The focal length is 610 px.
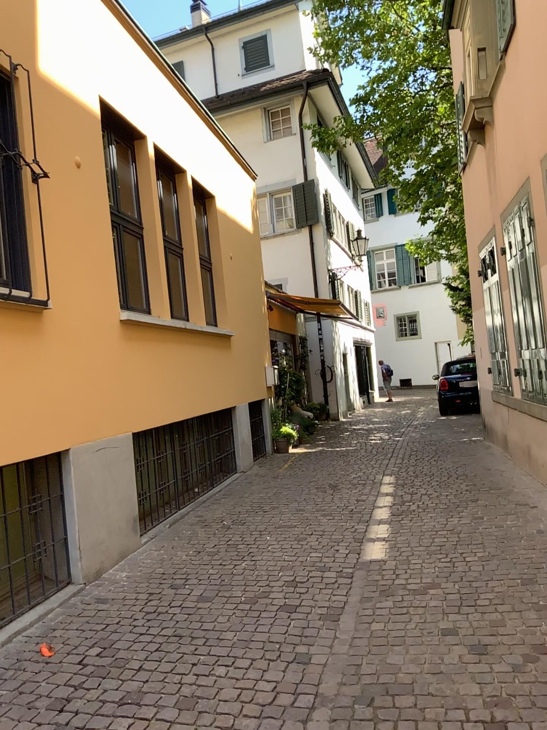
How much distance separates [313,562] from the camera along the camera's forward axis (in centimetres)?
463

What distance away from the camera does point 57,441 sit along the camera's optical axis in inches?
170

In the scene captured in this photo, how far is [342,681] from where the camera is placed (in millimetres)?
2891

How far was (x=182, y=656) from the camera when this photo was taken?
3.27 metres

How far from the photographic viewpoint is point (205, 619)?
3.73 m

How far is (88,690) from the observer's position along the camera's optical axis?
9.79 ft

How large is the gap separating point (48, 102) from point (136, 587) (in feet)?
12.2

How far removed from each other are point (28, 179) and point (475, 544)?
13.9 ft

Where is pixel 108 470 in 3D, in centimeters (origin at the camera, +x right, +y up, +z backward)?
(-137, -88, -498)

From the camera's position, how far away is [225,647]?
11.0 ft

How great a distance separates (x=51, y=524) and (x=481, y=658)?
9.96ft

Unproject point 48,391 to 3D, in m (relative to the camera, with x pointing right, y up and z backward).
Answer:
(-1.60, -0.20, -4.28)

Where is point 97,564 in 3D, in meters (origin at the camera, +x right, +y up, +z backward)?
(-1.38, -1.57, -4.73)

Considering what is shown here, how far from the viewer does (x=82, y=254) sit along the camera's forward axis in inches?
196

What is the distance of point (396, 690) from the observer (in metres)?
2.76

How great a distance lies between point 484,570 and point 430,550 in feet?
1.93
